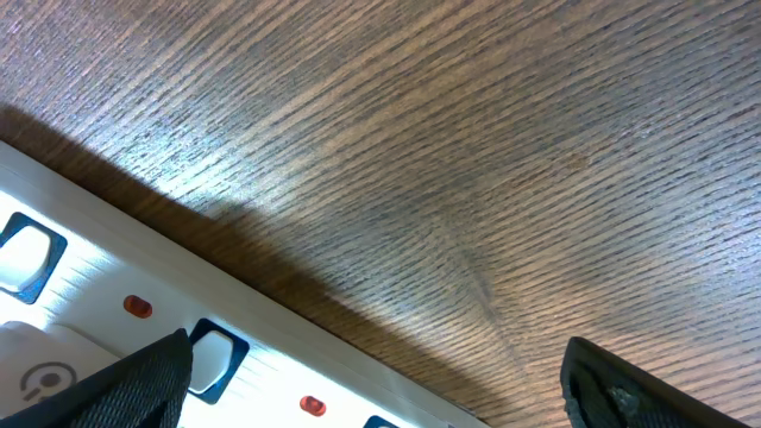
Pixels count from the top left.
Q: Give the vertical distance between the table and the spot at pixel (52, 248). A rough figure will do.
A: 2 cm
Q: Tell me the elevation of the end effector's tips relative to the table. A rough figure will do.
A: 2 cm
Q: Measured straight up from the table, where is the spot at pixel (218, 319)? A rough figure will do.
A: 2 cm
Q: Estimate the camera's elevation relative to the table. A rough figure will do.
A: 10 cm
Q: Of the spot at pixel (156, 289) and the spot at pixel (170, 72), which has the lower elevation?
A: The spot at pixel (170, 72)
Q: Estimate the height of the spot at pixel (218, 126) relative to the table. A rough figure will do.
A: 0 cm
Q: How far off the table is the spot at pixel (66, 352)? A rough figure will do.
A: 3 cm
